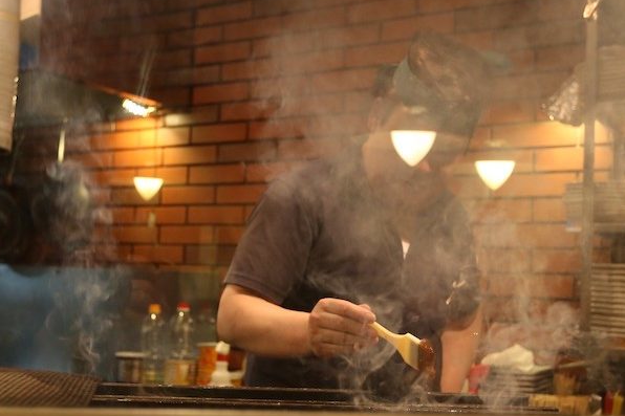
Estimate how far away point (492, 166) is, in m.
2.967
